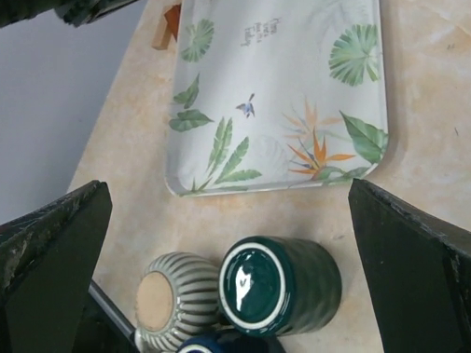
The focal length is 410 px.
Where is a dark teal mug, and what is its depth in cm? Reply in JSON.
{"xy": [279, 290], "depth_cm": 32.3}
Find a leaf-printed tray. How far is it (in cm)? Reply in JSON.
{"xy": [279, 120], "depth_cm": 47.1}
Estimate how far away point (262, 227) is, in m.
0.45
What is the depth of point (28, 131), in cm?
72.0
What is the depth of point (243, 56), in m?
0.54
